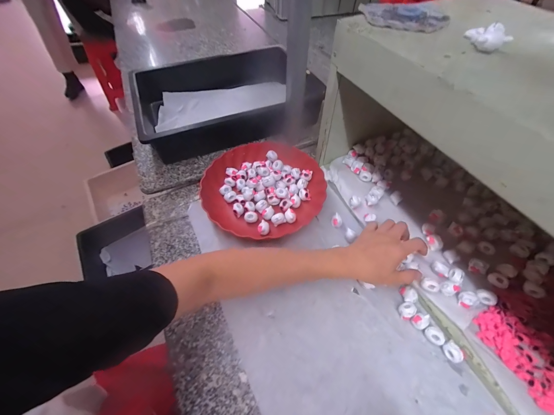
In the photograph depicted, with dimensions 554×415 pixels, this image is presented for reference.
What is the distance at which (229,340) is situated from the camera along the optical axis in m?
0.359

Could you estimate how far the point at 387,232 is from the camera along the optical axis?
1.285 feet

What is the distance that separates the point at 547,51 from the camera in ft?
0.849

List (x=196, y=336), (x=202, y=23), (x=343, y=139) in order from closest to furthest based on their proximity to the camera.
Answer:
(x=196, y=336) < (x=343, y=139) < (x=202, y=23)

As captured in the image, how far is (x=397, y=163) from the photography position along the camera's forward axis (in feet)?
1.782

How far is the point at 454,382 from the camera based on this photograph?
32.4 centimetres

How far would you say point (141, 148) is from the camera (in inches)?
23.91

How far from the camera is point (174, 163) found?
58.4 centimetres

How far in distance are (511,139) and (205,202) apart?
1.411ft

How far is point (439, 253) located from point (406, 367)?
19.1cm

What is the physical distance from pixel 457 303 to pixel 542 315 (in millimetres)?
108

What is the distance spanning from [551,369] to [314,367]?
1.015 ft

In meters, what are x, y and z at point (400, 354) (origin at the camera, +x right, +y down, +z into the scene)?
(0.175, 0.209, 0.341)

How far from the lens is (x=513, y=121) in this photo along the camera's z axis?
20.7 cm

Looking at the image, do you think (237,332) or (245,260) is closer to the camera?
(245,260)

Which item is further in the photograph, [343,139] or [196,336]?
[343,139]

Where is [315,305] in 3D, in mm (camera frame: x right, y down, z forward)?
(62, 156, 382)

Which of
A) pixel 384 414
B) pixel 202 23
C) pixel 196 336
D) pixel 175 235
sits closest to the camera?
pixel 384 414

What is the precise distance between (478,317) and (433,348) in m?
0.081

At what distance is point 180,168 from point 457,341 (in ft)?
1.990

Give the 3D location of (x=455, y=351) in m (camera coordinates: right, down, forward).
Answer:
(0.248, 0.200, 0.333)

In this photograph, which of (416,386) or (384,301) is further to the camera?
(384,301)

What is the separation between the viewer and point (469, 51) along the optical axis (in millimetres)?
275
